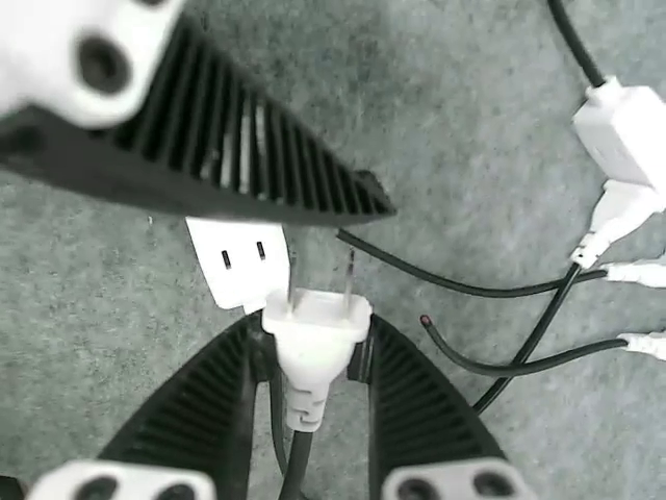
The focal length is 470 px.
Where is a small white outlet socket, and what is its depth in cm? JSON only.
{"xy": [237, 260], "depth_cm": 15.8}
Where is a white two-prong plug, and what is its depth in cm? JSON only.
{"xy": [315, 310], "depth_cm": 11.1}
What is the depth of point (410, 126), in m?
0.181
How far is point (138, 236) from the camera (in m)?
0.168
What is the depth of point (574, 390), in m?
0.233
